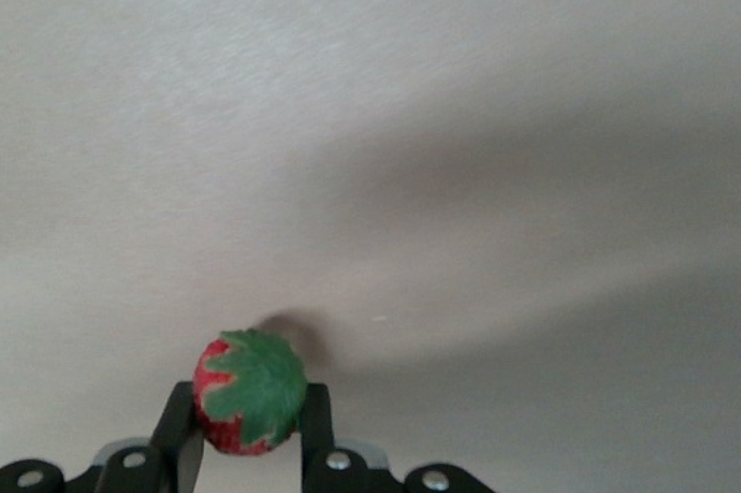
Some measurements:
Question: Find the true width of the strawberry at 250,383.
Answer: ~2.7 cm.

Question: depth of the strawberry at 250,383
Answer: ~13.3 cm.

